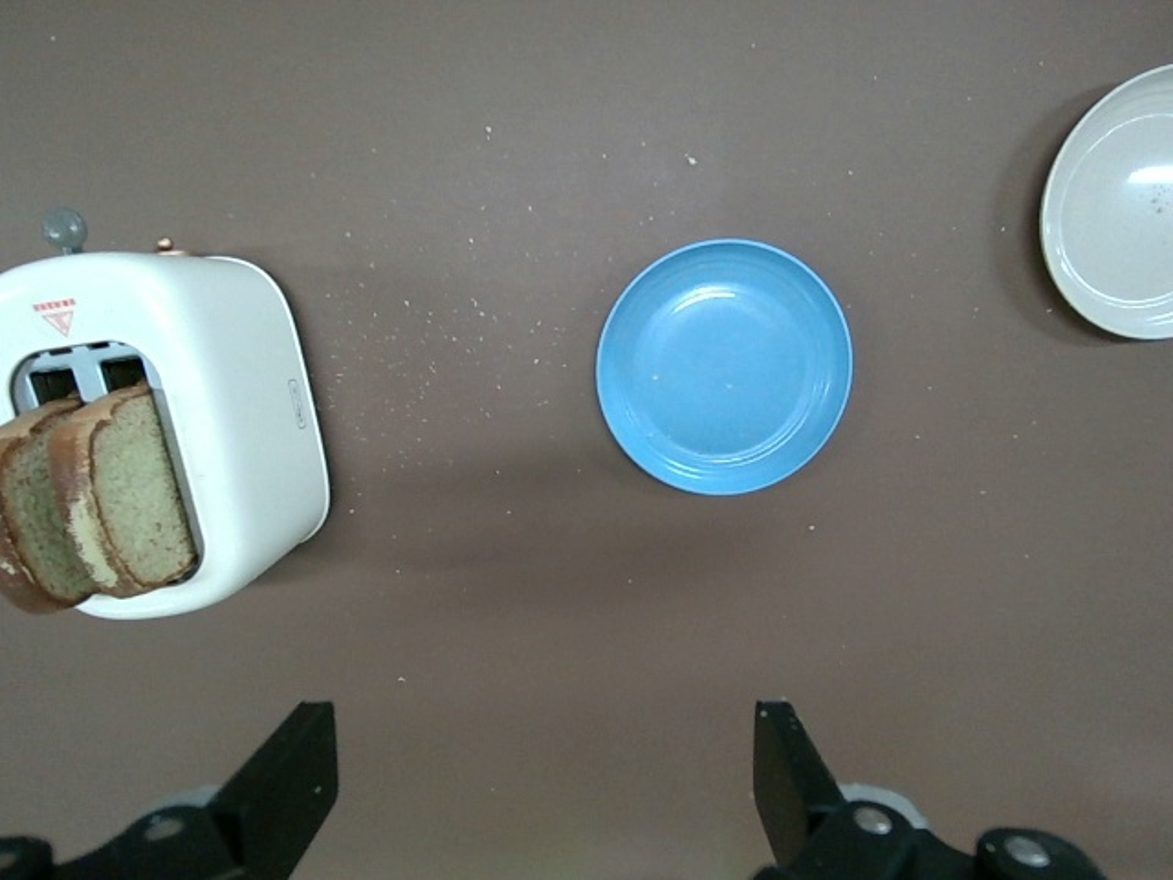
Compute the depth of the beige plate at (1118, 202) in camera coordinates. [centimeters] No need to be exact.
54 cm

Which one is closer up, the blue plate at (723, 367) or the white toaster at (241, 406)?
the white toaster

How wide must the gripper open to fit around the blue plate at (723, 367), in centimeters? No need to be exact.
20 cm

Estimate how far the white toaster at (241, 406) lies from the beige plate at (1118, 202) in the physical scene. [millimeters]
651 mm

